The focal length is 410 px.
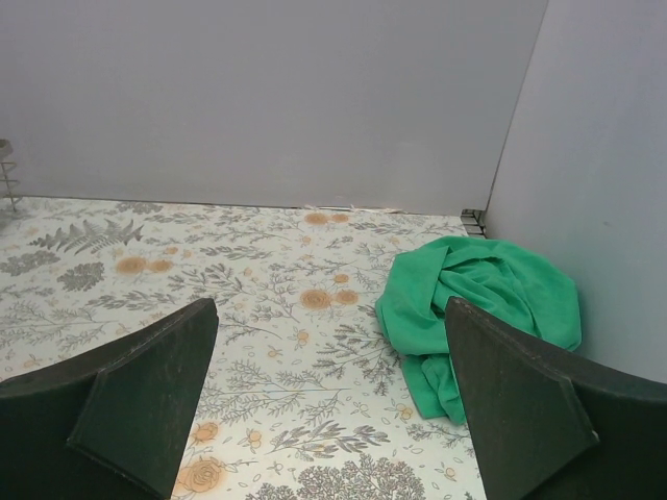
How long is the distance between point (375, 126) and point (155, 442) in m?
0.63

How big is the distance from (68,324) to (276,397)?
0.865 feet

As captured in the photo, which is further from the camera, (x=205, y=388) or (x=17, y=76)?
(x=17, y=76)

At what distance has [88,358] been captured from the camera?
0.293 ft

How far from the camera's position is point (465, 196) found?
2.418 ft

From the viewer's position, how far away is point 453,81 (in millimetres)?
624

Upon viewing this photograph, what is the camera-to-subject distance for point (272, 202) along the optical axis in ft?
2.45

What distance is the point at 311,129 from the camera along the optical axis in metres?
0.67

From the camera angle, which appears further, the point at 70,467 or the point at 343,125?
the point at 343,125

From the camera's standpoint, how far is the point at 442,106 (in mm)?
646

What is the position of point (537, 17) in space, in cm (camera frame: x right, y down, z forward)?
(28.7, -33.6, 57.1)

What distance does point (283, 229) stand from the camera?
656mm

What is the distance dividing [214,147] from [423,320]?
1.526ft

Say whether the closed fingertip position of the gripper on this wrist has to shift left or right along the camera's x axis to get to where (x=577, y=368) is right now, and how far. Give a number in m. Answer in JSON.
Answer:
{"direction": "right", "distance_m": 0.050}

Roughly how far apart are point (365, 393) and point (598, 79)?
1.392 feet

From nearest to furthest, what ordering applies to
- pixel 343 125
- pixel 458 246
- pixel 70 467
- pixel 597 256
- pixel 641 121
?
pixel 70 467 < pixel 641 121 < pixel 597 256 < pixel 458 246 < pixel 343 125

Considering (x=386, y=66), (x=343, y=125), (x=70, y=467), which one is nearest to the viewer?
(x=70, y=467)

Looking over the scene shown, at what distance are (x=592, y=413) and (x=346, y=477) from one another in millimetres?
325

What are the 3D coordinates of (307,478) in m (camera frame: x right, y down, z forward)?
(-0.022, 0.188, 0.340)

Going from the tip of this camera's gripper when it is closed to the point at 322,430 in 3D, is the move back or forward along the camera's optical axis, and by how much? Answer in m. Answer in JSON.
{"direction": "forward", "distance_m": 0.228}

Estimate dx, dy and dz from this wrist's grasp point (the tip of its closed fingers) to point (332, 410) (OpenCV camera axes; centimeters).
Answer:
(0.0, 13.2, 24.6)

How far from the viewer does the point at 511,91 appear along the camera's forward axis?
0.63 metres

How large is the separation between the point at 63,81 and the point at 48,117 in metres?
0.07

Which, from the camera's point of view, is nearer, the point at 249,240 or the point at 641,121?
the point at 641,121

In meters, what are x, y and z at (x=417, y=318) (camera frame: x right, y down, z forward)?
(0.088, 0.067, 0.432)

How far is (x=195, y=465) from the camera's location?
34.4 cm

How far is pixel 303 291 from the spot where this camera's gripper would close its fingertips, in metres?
0.39
